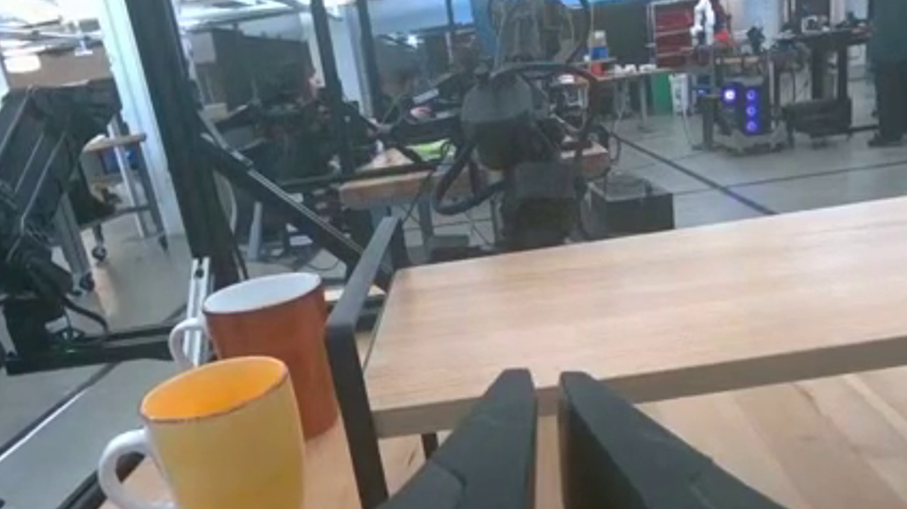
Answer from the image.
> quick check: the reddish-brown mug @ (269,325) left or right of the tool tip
Confirmed: left.
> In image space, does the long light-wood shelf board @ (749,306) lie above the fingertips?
Yes.
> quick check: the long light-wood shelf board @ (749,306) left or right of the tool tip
Confirmed: right.
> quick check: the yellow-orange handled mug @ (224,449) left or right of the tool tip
Confirmed: left.
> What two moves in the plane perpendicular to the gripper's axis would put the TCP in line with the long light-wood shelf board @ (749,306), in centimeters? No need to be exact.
Move the gripper 11 centimeters right and 5 centimeters down.
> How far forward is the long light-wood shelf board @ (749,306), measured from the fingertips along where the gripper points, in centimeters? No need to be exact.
The long light-wood shelf board @ (749,306): 18 centimeters.
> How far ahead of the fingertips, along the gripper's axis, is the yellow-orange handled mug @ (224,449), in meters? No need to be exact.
0.23 meters from the fingertips.
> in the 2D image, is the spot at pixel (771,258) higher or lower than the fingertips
The spot at pixel (771,258) is higher in the 2D image.
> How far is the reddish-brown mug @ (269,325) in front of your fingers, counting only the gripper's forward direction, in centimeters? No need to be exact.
Around 38 centimeters forward.
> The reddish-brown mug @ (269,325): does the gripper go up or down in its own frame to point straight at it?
To aim directly at the reddish-brown mug @ (269,325), the end effector must shift, in its own frame, down.
